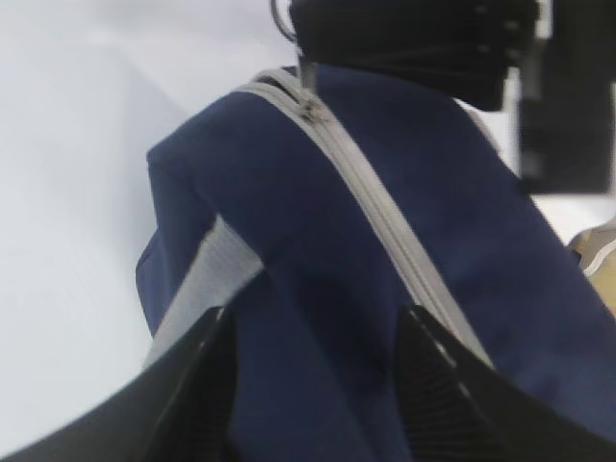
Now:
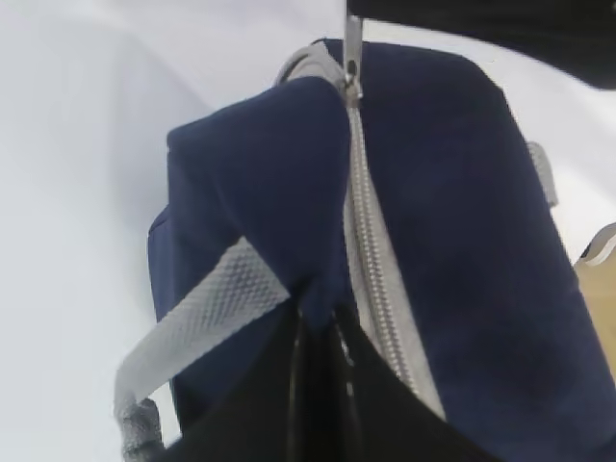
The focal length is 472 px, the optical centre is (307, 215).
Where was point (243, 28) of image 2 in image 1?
[227, 47]
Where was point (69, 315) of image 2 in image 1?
[62, 320]
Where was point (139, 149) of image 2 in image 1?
[129, 161]
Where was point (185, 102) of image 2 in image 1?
[173, 117]
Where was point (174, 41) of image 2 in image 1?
[163, 60]
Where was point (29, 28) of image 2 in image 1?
[25, 50]
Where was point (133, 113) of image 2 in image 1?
[123, 127]
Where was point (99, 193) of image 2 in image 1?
[91, 204]
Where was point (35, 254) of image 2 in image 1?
[29, 262]
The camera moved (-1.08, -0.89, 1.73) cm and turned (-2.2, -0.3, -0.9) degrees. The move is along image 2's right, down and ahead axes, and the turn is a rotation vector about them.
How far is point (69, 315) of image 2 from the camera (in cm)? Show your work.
Same point in image 1: (62, 320)
Lens distortion: small
Corrected for the turn = (62, 320) rotated by (2.2, 0.3, 0.9) degrees = (66, 297)
Disparity in y = 297 - 315 = -18 px
Pixels from centre = 297 - 215 = 82 px
Depth = (focal length · move down - pixels from centre · move ahead) / disparity = (472 · (-0.89) - 82 · 1.73) / (-18) = (-420.08 - 141.86) / (-18) = -561.94 / (-18) = 31.2 cm
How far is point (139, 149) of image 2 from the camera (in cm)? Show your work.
Same point in image 1: (129, 161)
Lens distortion: small
Corrected for the turn = (129, 161) rotated by (2.2, 0.3, 0.9) degrees = (132, 140)
Disparity in y = 140 - 149 = -9 px, too small to triangulate
Depth ≈ 32.9 cm
